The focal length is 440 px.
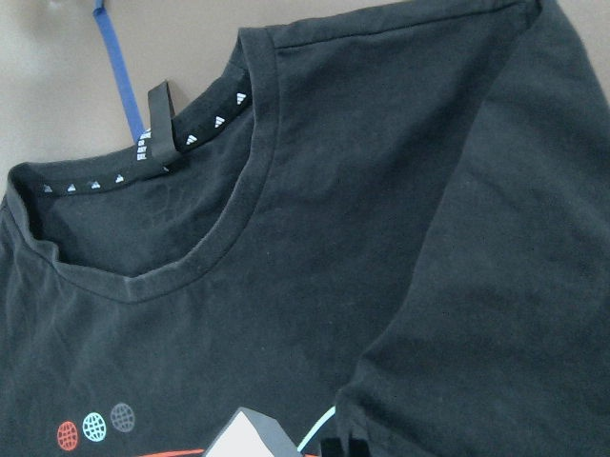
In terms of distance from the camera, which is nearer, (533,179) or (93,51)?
(533,179)

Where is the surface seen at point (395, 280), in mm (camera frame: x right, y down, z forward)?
(44, 26, 218)

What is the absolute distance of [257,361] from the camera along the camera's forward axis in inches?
9.50

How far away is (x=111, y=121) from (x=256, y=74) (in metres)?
0.112

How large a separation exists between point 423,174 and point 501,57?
0.064m

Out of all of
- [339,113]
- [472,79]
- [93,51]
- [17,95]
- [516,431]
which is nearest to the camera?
[516,431]

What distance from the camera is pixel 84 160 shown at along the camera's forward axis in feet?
0.934

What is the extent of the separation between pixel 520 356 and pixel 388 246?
7.6cm

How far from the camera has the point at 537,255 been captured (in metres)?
0.187

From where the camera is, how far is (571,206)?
0.611 ft

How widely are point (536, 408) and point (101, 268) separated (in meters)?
0.250

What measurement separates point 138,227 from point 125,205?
0.061 ft

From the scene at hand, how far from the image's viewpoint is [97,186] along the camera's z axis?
11.16 inches

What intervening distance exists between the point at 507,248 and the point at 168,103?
0.203 meters

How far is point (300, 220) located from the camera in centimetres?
23.6

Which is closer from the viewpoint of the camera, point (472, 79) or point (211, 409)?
point (472, 79)

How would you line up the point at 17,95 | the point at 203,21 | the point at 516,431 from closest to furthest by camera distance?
1. the point at 516,431
2. the point at 203,21
3. the point at 17,95

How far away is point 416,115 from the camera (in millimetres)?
218

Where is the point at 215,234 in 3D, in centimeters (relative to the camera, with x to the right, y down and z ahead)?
(-5.1, 0.4, 24.7)

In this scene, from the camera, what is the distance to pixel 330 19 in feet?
0.768

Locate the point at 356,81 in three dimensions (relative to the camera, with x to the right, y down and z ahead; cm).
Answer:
(2.6, -7.6, 22.9)

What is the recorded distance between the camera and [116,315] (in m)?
0.270

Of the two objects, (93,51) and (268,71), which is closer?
(268,71)
